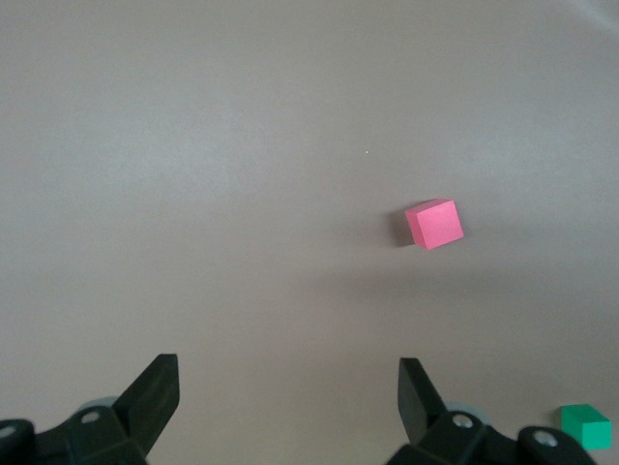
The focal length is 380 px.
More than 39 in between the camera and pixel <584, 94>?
no
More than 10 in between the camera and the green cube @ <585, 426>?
yes
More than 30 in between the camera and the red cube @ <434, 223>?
no
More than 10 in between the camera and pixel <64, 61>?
yes
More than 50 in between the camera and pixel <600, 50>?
no
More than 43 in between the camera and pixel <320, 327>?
no
